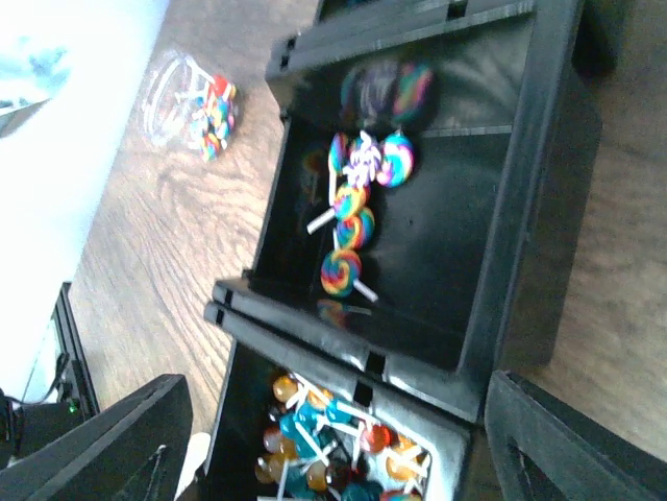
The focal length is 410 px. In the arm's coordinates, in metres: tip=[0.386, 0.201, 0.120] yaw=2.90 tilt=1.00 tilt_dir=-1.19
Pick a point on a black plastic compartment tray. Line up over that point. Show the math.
Black plastic compartment tray: pixel (469, 258)
Spot straight below the gripper: (400, 395)
Error right in the image ~ -0.010 m, after correcting for the viewing angle (in raw pixels, the point is right of the landing spot)
Error up in the image ~ 0.059 m
Image right, in the arm's axes = (cos(yaw), sin(yaw)) = (cos(2.90), sin(2.90)) = (-0.971, 0.239)
Image up, in the arm's axes = (-sin(yaw), cos(yaw)) = (-0.239, -0.971)
Move = error right * image right + error up * image up = -0.010 * (-0.971, 0.239) + 0.059 * (-0.239, -0.971) = (-0.004, -0.060) m
Target = tip + move = (0.386, 0.201) + (-0.004, -0.060) = (0.382, 0.141) m
Distance to move = sqrt((-0.004)**2 + (-0.060)**2) = 0.060 m
Lined up before moving (within 0.02 m)? 0.060 >= 0.02, so no
